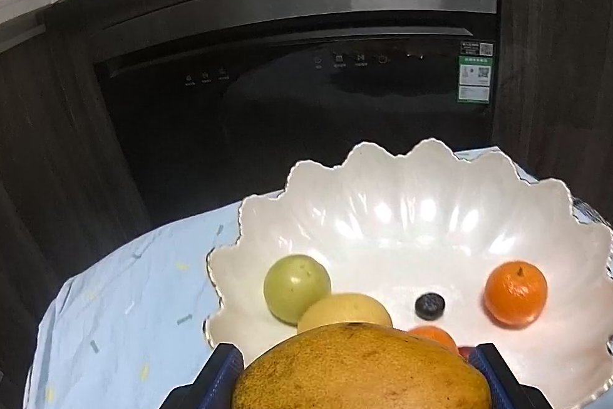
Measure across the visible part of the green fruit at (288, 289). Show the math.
Physical size ≈ 4.7 cm
Edge pixels: (268, 308), (318, 263)
Apparent size = sqrt((318 - 268)^2 + (308 - 263)^2) = 67 px
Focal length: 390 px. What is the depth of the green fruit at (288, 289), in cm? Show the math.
Depth = focal length * physical size / apparent size = 390 * 4.7 / 67 = 27.4 cm
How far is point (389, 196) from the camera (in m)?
0.345
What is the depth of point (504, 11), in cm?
38.4
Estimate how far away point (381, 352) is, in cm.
9.6
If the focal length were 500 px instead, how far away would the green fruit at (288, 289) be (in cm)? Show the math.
Depth = focal length * physical size / apparent size = 500 * 4.7 / 67 = 35.1 cm
